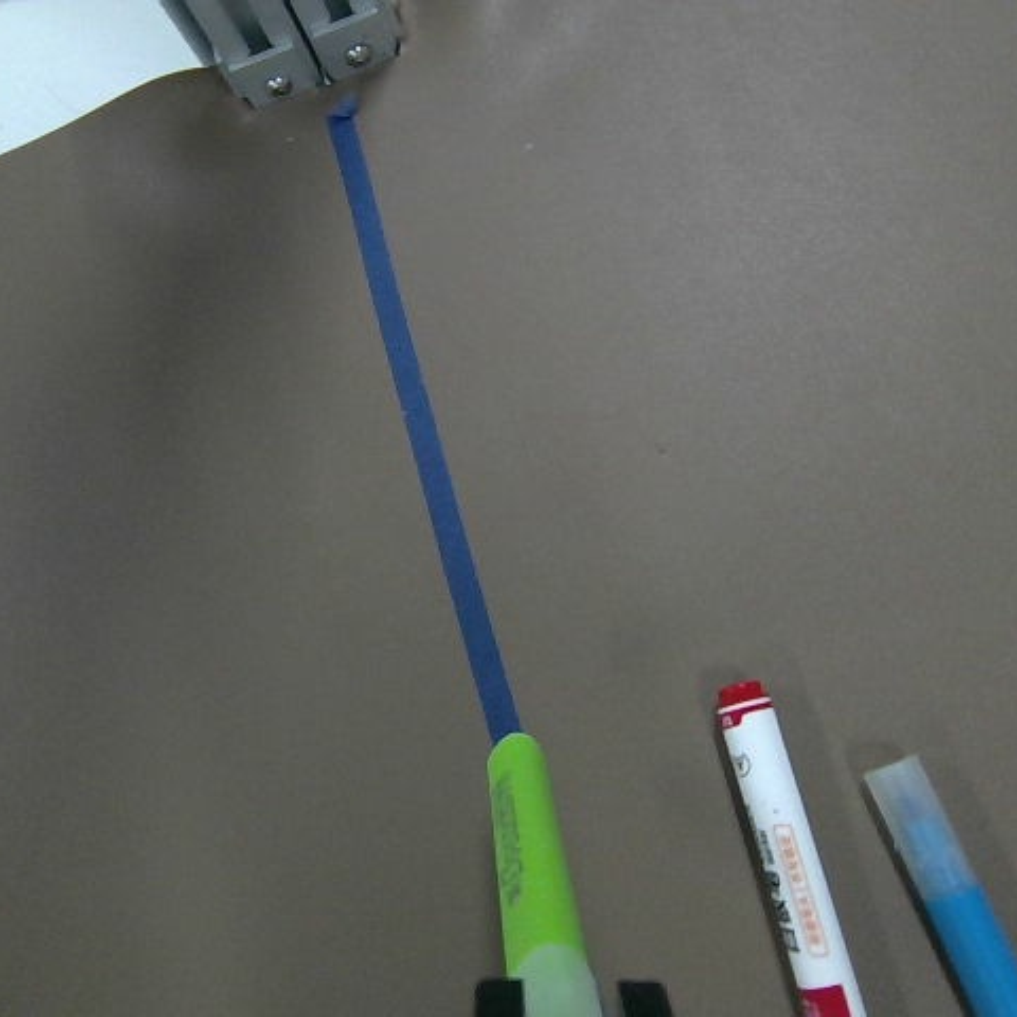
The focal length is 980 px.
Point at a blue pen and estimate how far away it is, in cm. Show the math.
Position in the image: (967, 920)
Endpoints: (926, 908), (977, 883)
Span in pixels = √((977 - 926)² + (908 - 883)²) = 57 px
Physical span ≈ 1.5 cm
Depth = focal length × physical span / span in pixels = 980 × 1.5 / 57 = 25.8 cm
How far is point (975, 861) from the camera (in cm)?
26.9
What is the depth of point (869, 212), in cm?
32.7
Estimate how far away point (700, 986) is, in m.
0.274
